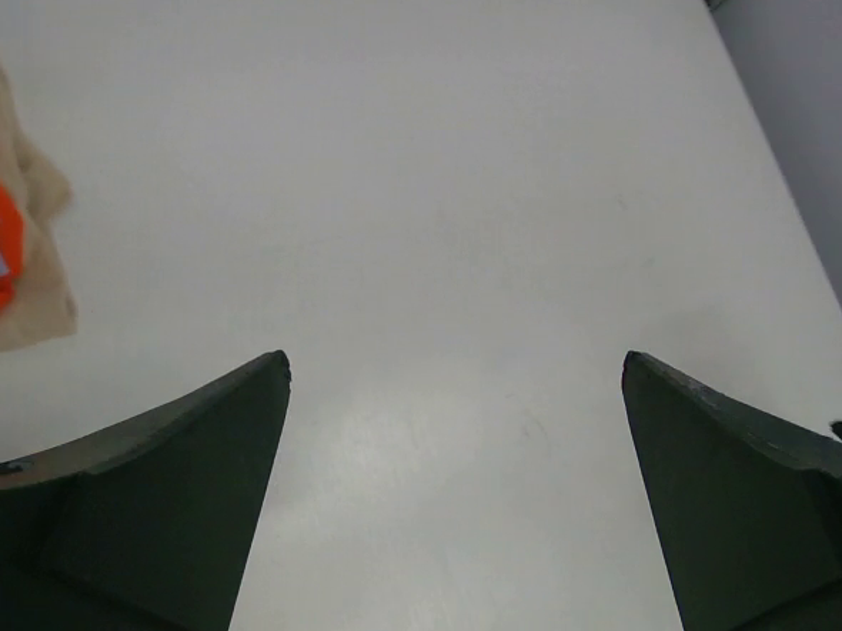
* **the cloth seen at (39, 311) horizontal side vs hand:** Left
* **the cloth forward distance from tips along the approach axis:** 0.15 metres
